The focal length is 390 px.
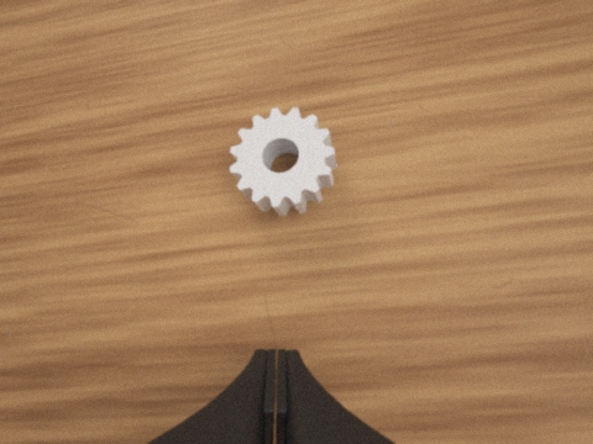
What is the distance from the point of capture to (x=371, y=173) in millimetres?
135

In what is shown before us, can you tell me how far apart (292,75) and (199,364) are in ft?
0.359

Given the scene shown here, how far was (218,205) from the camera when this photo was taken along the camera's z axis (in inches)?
5.57

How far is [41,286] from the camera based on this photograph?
14.5cm

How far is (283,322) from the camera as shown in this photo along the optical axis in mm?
128

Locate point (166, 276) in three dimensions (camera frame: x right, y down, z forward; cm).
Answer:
(-4.7, 2.0, 13.8)

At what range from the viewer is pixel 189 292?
0.136 m

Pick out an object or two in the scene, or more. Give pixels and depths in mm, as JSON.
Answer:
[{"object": "gear", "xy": [278, 143], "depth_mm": 134}]

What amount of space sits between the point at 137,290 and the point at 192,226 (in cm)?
3.0

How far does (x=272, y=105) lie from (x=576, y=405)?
134 mm

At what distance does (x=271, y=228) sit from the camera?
0.136 meters

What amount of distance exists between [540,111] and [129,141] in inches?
5.87

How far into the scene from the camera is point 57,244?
0.149 m

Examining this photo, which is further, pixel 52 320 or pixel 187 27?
pixel 187 27

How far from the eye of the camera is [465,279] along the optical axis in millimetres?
122

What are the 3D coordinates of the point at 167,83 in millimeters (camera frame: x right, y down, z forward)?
(-53, -57, 158)

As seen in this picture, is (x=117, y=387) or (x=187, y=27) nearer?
(x=117, y=387)

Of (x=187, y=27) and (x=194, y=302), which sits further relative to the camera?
(x=187, y=27)
